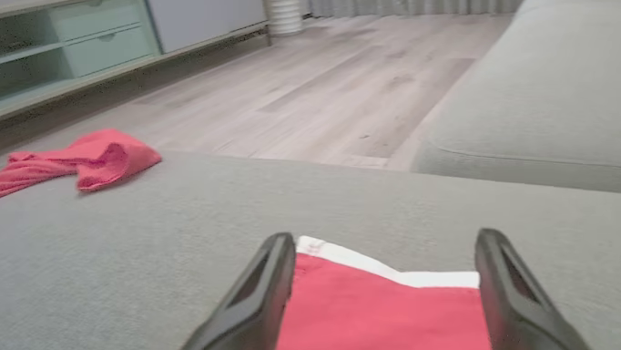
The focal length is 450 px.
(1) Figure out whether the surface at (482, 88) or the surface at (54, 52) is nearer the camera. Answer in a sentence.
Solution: When the surface at (54, 52) and the surface at (482, 88) are compared by distance to the camera, the closer is the surface at (482, 88).
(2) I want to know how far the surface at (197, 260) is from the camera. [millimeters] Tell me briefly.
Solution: The surface at (197, 260) sits 352 mm from the camera.
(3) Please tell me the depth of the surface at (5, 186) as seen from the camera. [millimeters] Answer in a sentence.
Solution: The camera is separated from the surface at (5, 186) by 598 mm.
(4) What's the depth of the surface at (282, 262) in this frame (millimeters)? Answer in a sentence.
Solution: The distance from the camera to the surface at (282, 262) is 102 mm.
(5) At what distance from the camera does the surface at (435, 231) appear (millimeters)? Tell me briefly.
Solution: The scene depth at the surface at (435, 231) is 330 mm.
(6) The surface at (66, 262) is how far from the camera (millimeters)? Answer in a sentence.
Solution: The surface at (66, 262) has a depth from the camera of 390 mm.
